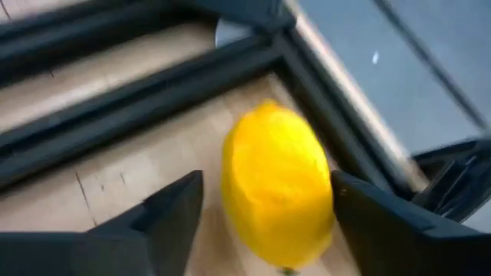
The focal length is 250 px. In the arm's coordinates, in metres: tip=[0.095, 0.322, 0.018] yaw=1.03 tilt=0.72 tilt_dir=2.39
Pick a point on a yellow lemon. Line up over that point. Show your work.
Yellow lemon: pixel (278, 184)
Spot straight below the gripper: (270, 183)
Gap right in the picture ≈ -0.004 m
Gap up in the picture ≈ -0.005 m
Picture right, in the arm's axes = (cos(yaw), sin(yaw)) = (cos(1.03), sin(1.03)) = (0.515, 0.857)
Picture up, in the arm's axes = (-sin(yaw), cos(yaw)) = (-0.857, 0.515)
Move = gap right * picture right + gap up * picture up = -0.004 * (0.515, 0.857) + (-0.005) * (-0.857, 0.515) = (0.002, -0.006) m
Goal = tip + move = (0.095, 0.322) + (0.002, -0.006) = (0.097, 0.316) m
Distance to move = sqrt(0.002^2 + (-0.006)^2) = 0.006 m
Already lined up (within 0.02 m)? 0.006 < 0.02, so yes
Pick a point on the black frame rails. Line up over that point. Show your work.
Black frame rails: pixel (176, 84)
Spot straight below the gripper: (270, 183)
Gap right in the picture ≈ -0.045 m
Gap up in the picture ≈ 0.050 m
Picture right, in the arm's axes = (cos(yaw), sin(yaw)) = (cos(1.03), sin(1.03)) = (0.515, 0.857)
Picture up, in the arm's axes = (-sin(yaw), cos(yaw)) = (-0.857, 0.515)
Move = gap right * picture right + gap up * picture up = -0.045 * (0.515, 0.857) + 0.050 * (-0.857, 0.515) = (-0.066, -0.013) m
Goal = tip + move = (0.095, 0.322) + (-0.066, -0.013) = (0.029, 0.309) m
Distance to move = sqrt((-0.066)^2 + (-0.013)^2) = 0.067 m
Already lined up (within 0.02 m)? 0.067 >= 0.02, so no
